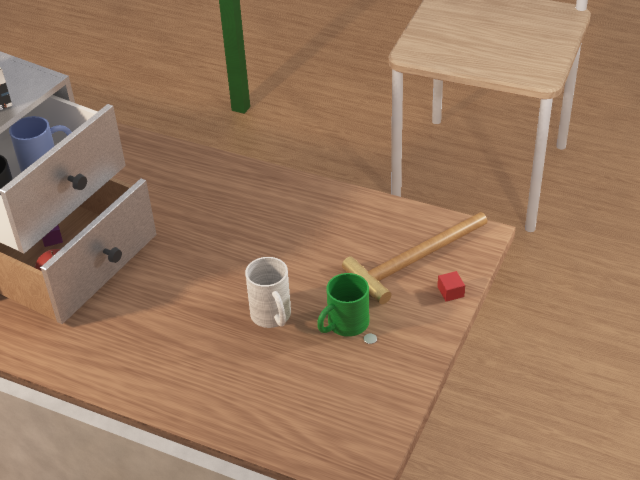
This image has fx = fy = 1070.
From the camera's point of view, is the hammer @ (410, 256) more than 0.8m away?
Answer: Yes.
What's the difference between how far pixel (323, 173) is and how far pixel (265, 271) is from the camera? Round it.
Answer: 1.3m.
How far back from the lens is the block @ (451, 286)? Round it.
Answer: 1.8m.
